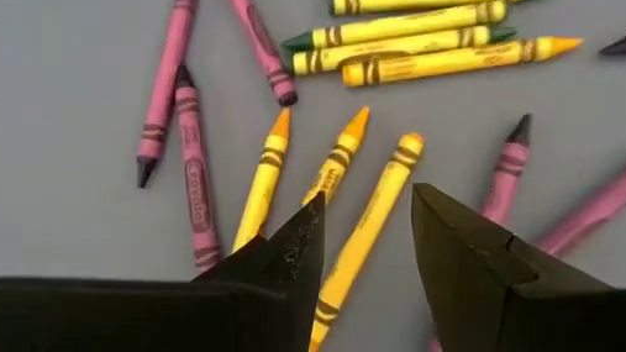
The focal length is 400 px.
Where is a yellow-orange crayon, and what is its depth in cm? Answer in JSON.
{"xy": [374, 72], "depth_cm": 15.6}
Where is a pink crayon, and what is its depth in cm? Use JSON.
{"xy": [264, 48], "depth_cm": 16.6}
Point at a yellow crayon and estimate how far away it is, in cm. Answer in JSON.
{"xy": [275, 146], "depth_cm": 15.3}
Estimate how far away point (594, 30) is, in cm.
15.7
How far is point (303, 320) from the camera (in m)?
0.073
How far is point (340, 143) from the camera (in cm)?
15.0
